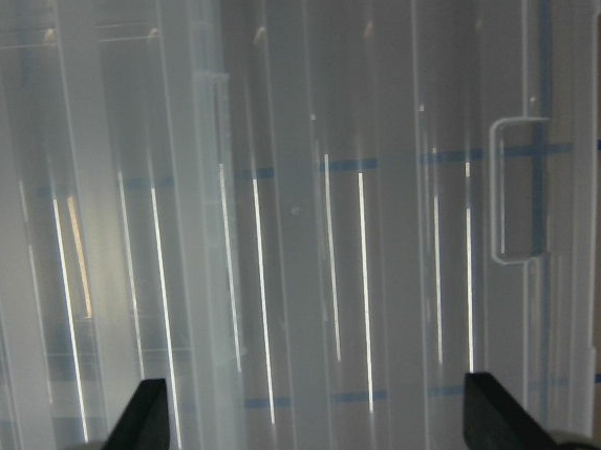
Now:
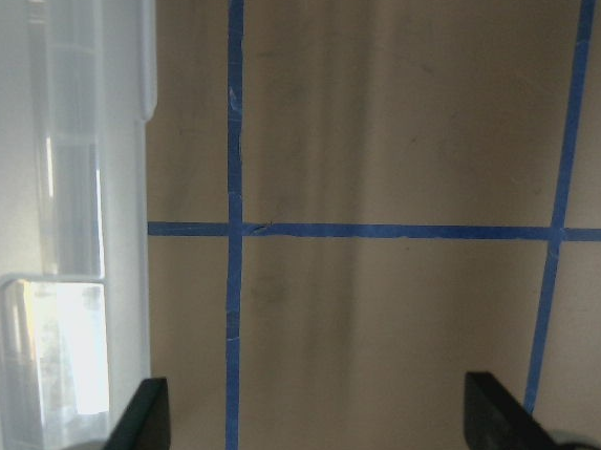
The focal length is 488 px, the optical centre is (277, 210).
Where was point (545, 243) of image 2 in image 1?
[529, 159]
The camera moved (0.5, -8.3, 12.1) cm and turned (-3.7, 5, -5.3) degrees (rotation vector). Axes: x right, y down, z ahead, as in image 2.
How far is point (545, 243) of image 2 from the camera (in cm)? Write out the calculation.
In image 1: (529, 159)
Lens distortion: small
Corrected for the turn = (529, 159) rotated by (3.7, -5, 5.3) degrees = (484, 151)
Parallax in y = 151 - 243 = -92 px
Pixels from centre = 151 - 210 = -59 px
Depth = (focal length * move down - pixels from centre * move ahead) / parallax = (488 * (-8.3) - (-59) * 12.1) / (-92) = (-4050.4 - (-713.9)) / (-92) = -3336.5 / (-92) = 36.3 cm
